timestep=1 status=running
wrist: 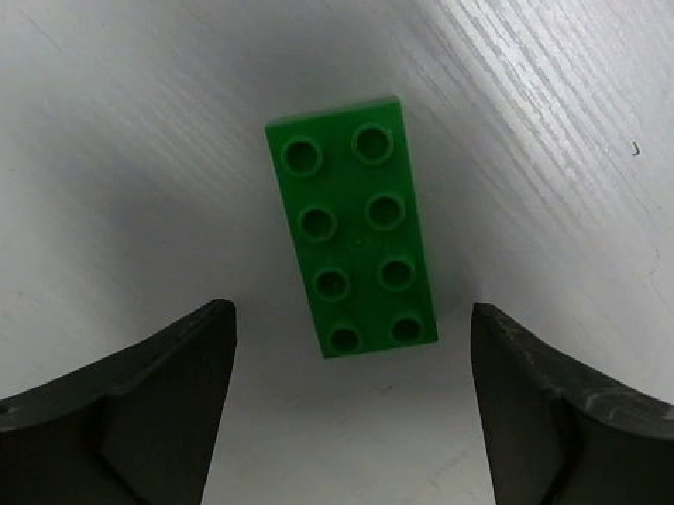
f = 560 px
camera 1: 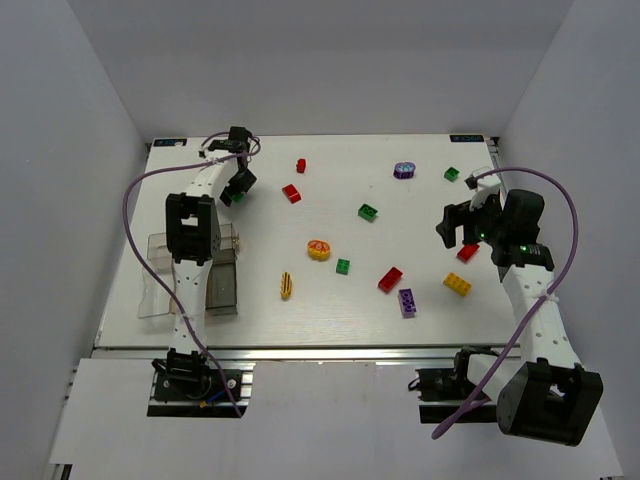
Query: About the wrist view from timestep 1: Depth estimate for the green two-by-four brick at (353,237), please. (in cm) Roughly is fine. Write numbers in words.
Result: Thirteen centimetres.
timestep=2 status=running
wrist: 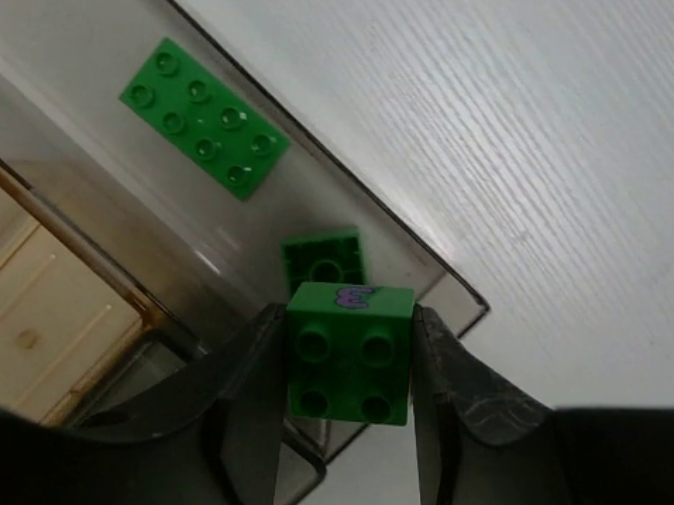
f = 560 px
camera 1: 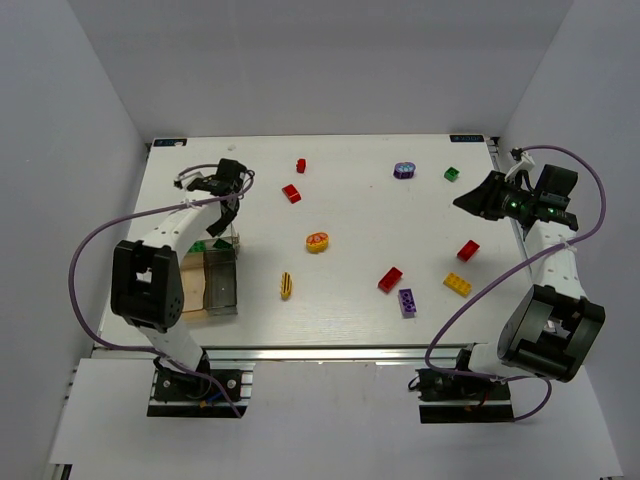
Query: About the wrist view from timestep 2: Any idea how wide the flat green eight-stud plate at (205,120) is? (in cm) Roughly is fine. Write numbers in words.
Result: Three centimetres.
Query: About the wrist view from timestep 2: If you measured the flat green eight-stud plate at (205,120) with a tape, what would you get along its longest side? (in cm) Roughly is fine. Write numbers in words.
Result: Six centimetres.
